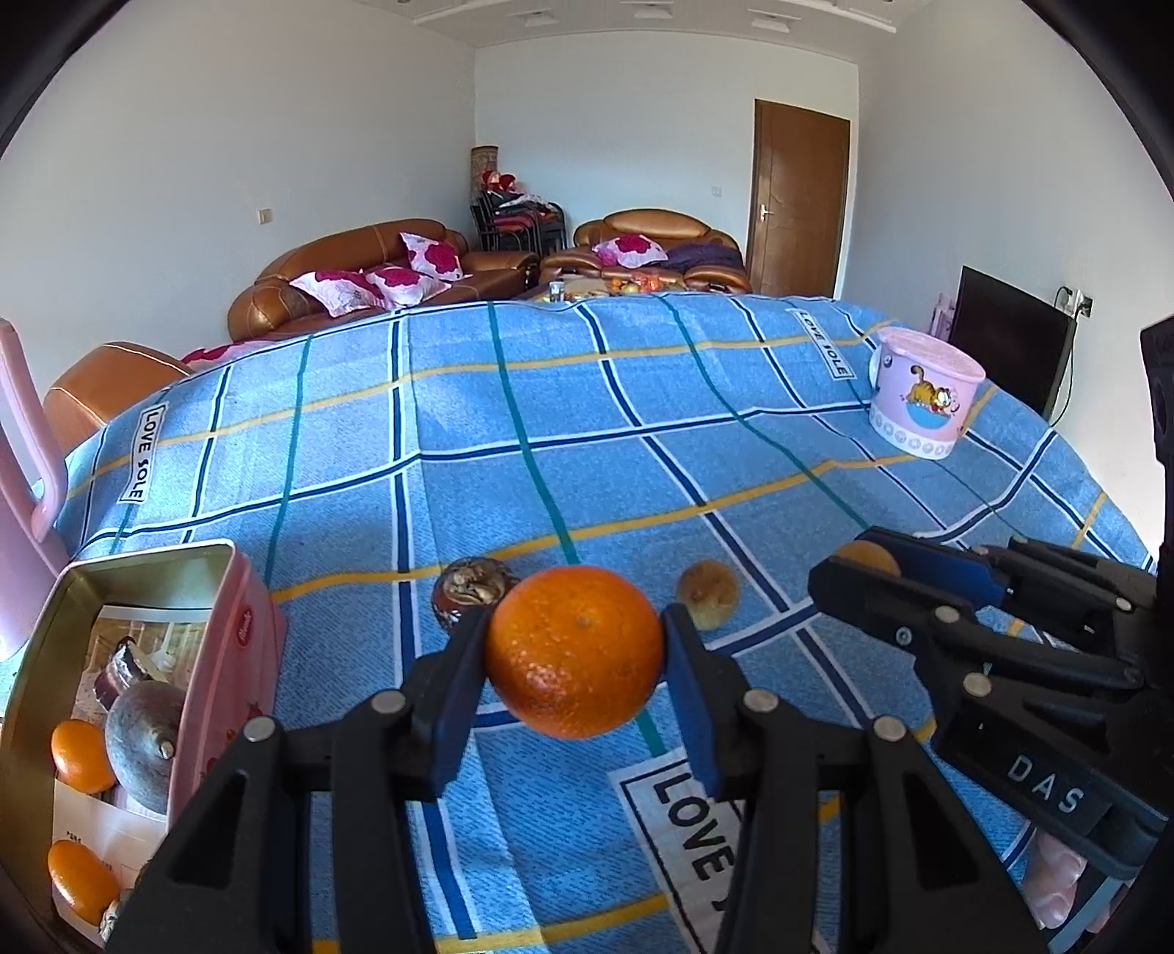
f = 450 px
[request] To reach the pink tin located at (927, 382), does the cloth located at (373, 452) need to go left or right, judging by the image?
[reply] right
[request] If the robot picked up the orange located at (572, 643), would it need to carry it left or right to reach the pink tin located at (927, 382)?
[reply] right
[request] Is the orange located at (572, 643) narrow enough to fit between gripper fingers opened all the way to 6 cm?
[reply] yes
